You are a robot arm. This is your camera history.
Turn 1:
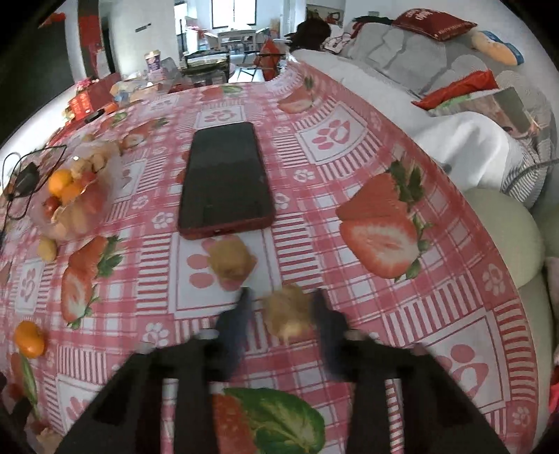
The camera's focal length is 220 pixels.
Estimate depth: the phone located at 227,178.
It's 17.5 cm away.
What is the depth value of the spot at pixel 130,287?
The depth is 12.4 cm.
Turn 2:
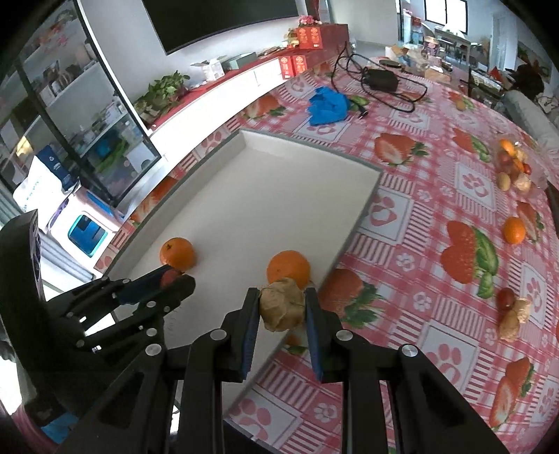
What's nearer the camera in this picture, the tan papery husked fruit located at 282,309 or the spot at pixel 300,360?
Closer: the tan papery husked fruit located at 282,309
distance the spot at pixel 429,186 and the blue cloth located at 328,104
About 22.9 cm, straight-line.
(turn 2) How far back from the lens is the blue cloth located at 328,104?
Somewhere near 32.6 cm.
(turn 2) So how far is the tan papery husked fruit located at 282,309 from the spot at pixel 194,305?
12.9 cm or so.
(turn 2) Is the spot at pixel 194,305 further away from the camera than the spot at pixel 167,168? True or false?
False.
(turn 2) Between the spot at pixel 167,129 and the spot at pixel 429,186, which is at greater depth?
It's the spot at pixel 167,129.
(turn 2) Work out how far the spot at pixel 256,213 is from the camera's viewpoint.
I'd estimate 23.5 cm.
